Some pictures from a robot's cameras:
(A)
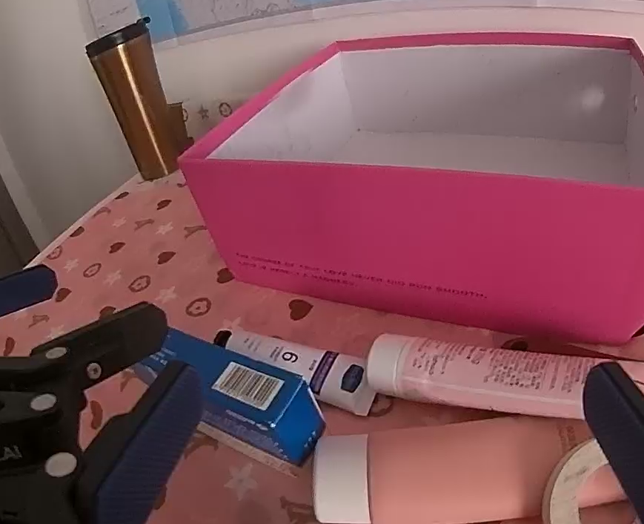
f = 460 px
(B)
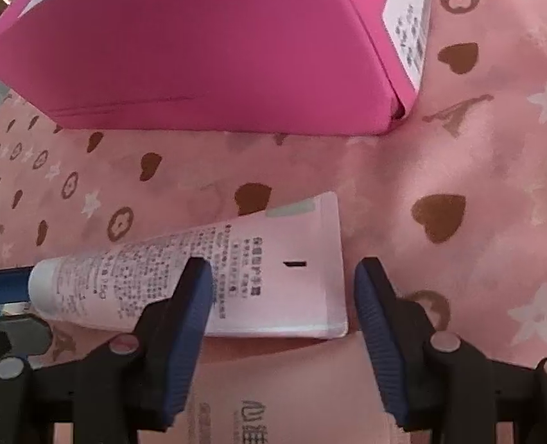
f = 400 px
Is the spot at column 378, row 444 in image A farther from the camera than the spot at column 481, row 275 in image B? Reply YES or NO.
YES

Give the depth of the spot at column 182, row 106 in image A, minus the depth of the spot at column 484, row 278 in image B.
49.6 centimetres

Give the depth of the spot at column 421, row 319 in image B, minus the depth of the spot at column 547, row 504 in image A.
-5.5 centimetres

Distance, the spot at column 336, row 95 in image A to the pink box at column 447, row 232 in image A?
Approximately 27.9 centimetres

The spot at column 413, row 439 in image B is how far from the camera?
Approximately 9.6 centimetres

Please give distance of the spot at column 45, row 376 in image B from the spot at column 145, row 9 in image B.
Approximately 11.6 centimetres

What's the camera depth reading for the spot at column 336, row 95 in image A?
Approximately 44.3 centimetres

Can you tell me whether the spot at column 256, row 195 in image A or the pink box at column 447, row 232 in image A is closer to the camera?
The pink box at column 447, row 232 in image A

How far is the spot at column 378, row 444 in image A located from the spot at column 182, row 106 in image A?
Approximately 55.9 centimetres

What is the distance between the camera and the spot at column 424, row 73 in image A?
Approximately 40.3 centimetres

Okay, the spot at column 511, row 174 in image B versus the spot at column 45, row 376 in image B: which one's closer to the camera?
The spot at column 45, row 376 in image B

